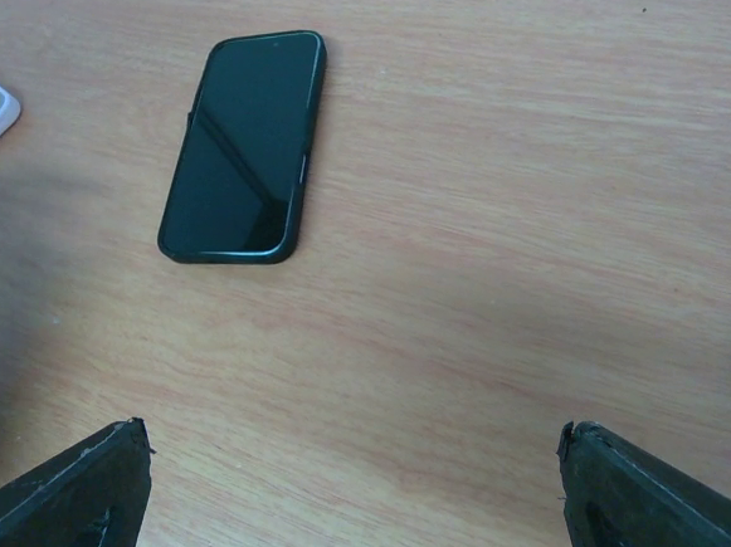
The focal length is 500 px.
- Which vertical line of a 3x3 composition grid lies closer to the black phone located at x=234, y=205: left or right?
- left
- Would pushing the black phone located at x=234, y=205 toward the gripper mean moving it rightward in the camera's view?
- yes
